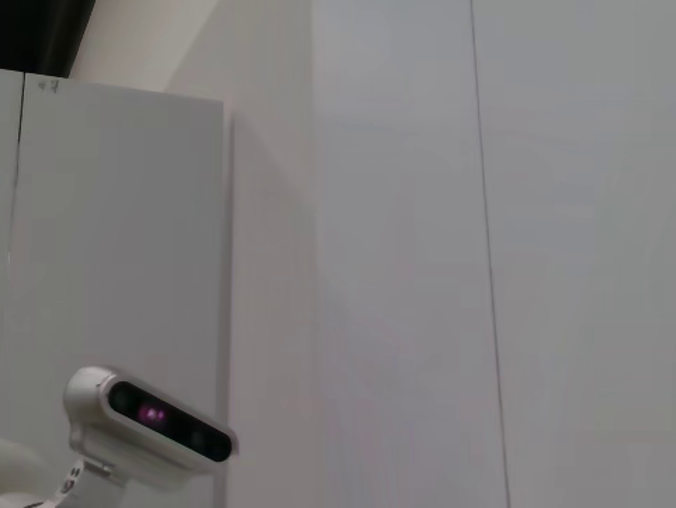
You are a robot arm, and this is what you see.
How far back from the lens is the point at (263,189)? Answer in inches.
Estimated at 52 inches.
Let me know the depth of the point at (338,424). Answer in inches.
Roughly 41 inches from the viewpoint.
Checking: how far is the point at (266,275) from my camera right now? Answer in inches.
Looks like 50 inches.
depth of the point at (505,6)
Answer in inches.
It's about 30 inches away.
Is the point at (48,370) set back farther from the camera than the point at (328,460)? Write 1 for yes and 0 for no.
1
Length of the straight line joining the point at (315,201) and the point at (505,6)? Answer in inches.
Approximately 17 inches.
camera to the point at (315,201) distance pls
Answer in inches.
The point at (315,201) sits about 44 inches away.
